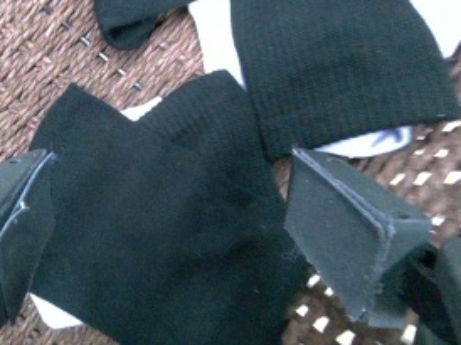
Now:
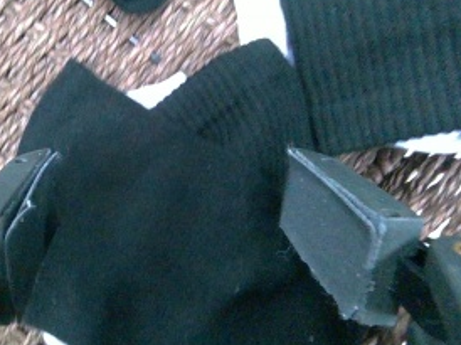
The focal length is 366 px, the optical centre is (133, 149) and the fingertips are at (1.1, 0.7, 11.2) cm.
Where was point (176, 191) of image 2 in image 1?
[153, 185]
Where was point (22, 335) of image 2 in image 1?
[22, 321]
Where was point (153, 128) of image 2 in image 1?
[135, 136]
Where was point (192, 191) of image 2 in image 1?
[166, 184]
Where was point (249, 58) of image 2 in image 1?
[211, 84]
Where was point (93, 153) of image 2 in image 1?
[86, 155]
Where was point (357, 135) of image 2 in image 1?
[293, 141]
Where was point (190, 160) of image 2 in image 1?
[165, 161]
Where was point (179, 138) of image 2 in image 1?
[155, 144]
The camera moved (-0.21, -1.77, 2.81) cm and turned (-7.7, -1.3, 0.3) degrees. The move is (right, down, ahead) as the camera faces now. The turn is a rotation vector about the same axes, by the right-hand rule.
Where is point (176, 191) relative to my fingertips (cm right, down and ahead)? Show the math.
Match in image 1: (153, 185)
Lens distortion: small
Without the rotation = (153, 185) rotated by (7.7, 1.3, -0.3) degrees = (161, 136)
Parallax in y = 136 - 191 = -55 px
Pixels from centre = 136 - 149 = -13 px
Depth = (focal length * move down - pixels from centre * move ahead) / parallax = (366 * (-1.77) - (-13) * 2.81) / (-55) = (-647.82 - (-36.53)) / (-55) = -611.29 / (-55) = 11.1 cm
Right of the camera = (x - centre x) * depth / focal length = (176 - 133) * 11.1 / 366 = 1.3 cm
Down from the camera = (y - centre y) * depth / focal length = (191 - 149) * 11.1 / 366 = 1.3 cm
Offset = (right, down, depth) - fingertips = (1.3, 1.3, 11.1) - (1.1, 0.7, 11.2) = (0.2, 0.6, -0.1) cm
Between the fingers? yes
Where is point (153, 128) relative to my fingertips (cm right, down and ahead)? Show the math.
Match in image 1: (135, 136)
Lens distortion: small
Without the rotation = (135, 136) rotated by (7.7, 1.3, -0.3) degrees = (143, 86)
Parallax in y = 86 - 128 = -42 px
Pixels from centre = 86 - 149 = -63 px
Depth = (focal length * move down - pixels from centre * move ahead) / parallax = (366 * (-1.77) - (-63) * 2.81) / (-42) = (-647.82 - (-177.03)) / (-42) = -470.79 / (-42) = 11.2 cm
Right of the camera = (x - centre x) * depth / focal length = (153 - 133) * 11.2 / 366 = 0.6 cm
Down from the camera = (y - centre y) * depth / focal length = (128 - 149) * 11.2 / 366 = -0.6 cm
Offset = (right, down, depth) - fingertips = (0.6, -0.6, 11.2) - (1.1, 0.7, 11.2) = (-0.5, -1.3, 0.0) cm
Between the fingers? maybe
